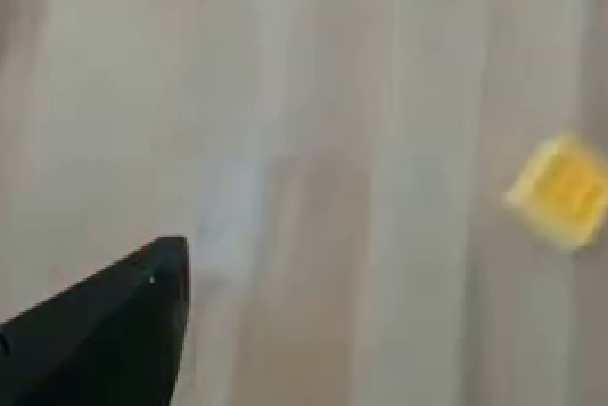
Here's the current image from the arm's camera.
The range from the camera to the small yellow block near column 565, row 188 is 29 centimeters.
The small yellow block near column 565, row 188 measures 4 centimeters across.
